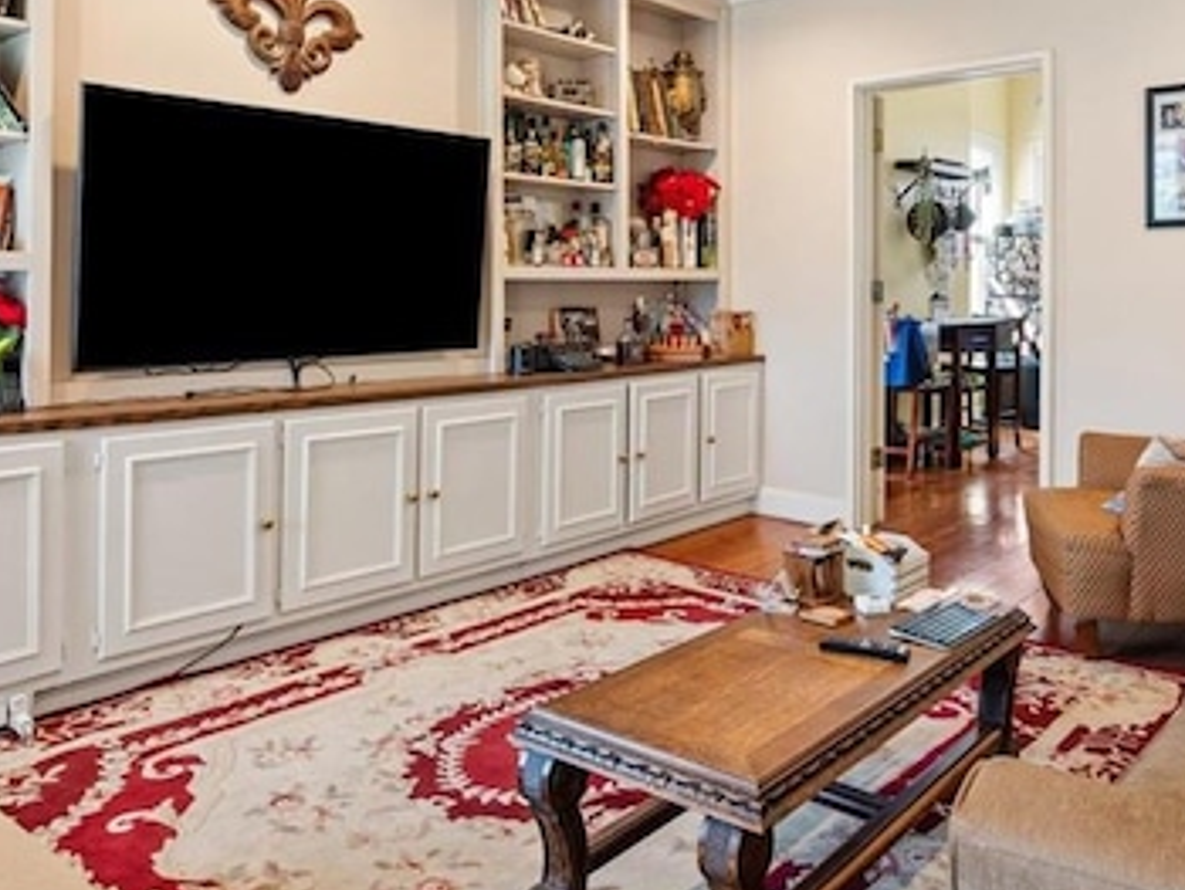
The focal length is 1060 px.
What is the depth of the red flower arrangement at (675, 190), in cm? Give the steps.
Opposite edges: (639, 188), (719, 197)
True span ≈ 39.2 cm
Apparent span = √((719 − 639)² + (197 − 188)²) = 81 px
Depth = focal length × true span / apparent span = 1060 × 39.2 / 81 = 513.0 cm
